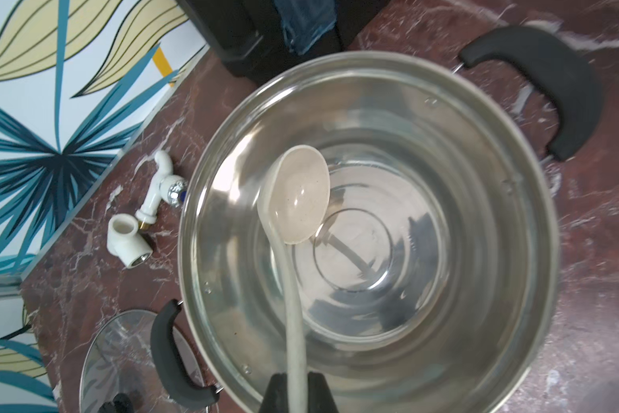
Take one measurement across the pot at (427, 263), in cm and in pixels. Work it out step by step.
Actual size ≈ 25.7 cm
Edge pixels: (191, 180), (549, 320)
Apparent size = sqrt((549 - 191)^2 + (320 - 180)^2) = 384 px
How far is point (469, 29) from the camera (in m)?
0.28
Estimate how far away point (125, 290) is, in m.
0.41
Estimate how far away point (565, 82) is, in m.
0.14
